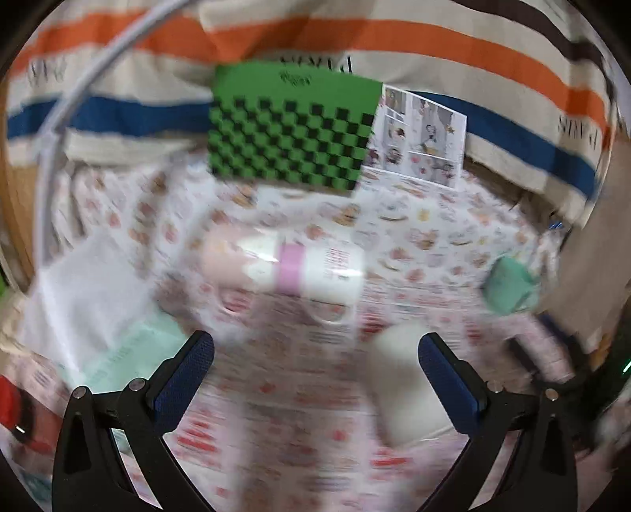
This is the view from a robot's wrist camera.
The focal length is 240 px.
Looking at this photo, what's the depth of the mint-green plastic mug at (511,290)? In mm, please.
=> ~314 mm
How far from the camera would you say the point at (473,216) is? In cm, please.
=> ~30.9 cm
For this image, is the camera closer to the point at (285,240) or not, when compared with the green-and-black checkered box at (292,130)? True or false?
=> false
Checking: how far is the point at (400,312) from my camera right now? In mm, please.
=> ~325 mm
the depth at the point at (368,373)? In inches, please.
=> ~8.6 in
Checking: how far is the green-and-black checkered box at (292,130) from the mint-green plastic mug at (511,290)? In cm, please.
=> ~41.6 cm
